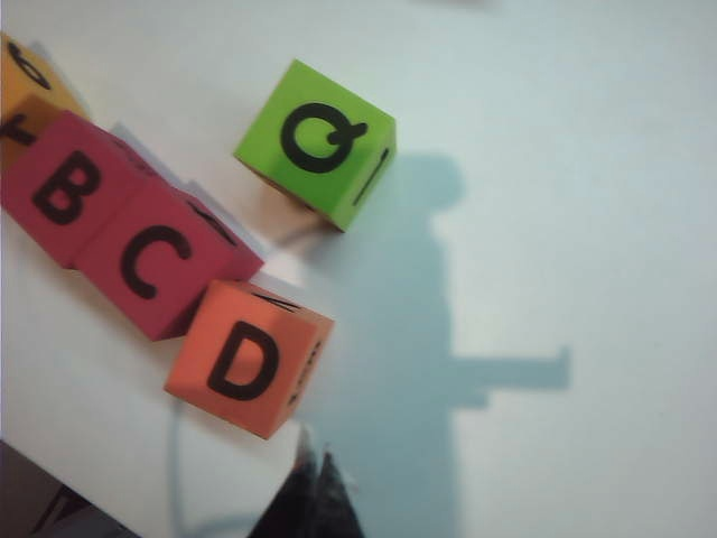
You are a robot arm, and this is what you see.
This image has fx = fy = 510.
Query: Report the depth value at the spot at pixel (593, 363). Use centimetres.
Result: Approximately 25.1 centimetres.
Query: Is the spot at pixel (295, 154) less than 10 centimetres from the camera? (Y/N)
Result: N
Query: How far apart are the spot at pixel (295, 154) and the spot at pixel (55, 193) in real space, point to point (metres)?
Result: It comes to 0.106 metres.
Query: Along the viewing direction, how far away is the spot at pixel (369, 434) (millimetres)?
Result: Maybe 256 millimetres.
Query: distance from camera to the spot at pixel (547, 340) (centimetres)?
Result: I'd say 25.3 centimetres.
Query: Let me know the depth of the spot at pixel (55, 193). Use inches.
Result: Roughly 8.7 inches.
